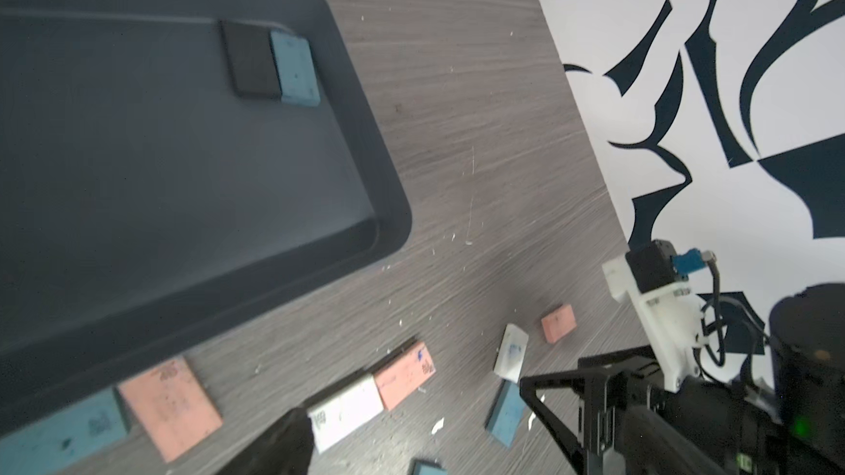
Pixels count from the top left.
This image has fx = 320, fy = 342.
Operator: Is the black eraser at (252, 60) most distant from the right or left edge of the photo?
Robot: right
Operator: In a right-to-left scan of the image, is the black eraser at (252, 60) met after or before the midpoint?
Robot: after
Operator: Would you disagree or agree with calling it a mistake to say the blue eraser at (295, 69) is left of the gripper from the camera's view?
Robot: disagree
